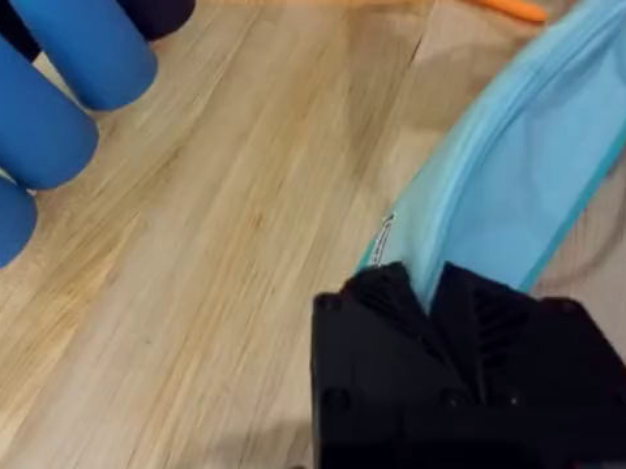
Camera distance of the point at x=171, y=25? 40.0 cm
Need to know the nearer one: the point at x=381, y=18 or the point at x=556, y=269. The point at x=556, y=269
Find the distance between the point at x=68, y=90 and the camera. 39.2 cm
